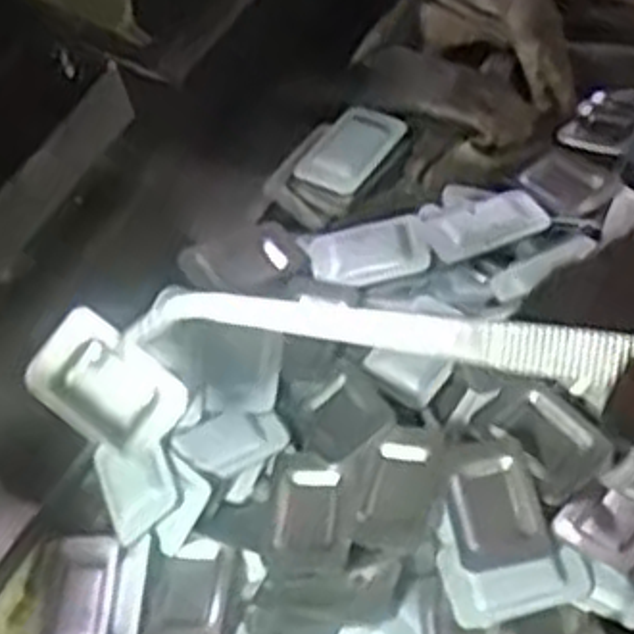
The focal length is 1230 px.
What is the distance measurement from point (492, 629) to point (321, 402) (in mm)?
96

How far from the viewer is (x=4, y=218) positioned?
14.94 inches

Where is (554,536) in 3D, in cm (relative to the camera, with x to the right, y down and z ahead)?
(6.7, 6.2, 34.1)

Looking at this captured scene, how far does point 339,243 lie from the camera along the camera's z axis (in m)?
0.43

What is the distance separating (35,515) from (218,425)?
0.06 metres

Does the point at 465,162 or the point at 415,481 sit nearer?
the point at 415,481

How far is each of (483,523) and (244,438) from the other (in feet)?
0.27

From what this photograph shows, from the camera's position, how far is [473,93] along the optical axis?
41.6cm

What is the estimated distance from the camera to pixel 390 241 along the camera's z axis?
42.3 cm

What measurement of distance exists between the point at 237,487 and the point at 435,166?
129mm

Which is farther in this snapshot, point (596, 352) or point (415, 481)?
point (415, 481)

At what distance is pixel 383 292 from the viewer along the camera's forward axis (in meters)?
0.41

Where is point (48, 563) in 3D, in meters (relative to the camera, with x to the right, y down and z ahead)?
(-0.083, 0.077, 0.383)

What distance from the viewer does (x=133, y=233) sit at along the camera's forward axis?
1.345 feet

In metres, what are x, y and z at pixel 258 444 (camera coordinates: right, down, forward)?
(-0.018, 0.040, 0.384)

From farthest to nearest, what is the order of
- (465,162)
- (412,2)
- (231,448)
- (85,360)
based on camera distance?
(412,2), (465,162), (231,448), (85,360)

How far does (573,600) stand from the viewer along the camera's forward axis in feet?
1.11

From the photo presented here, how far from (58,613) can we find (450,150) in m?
0.20

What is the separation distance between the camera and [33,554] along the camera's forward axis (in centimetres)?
38.5

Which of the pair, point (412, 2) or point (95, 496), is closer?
point (95, 496)

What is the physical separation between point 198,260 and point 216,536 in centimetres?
10.1

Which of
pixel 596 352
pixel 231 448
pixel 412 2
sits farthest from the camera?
pixel 412 2

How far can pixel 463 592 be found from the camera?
336 millimetres
